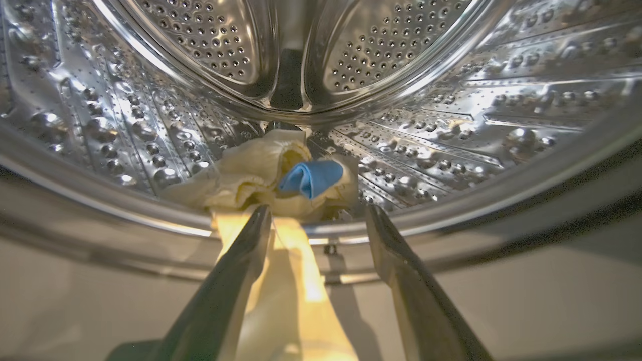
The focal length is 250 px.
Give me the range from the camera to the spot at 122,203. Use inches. 5.9
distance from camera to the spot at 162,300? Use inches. 5.2
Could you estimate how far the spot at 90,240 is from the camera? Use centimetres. 13.2
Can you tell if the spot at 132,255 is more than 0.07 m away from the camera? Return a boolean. True
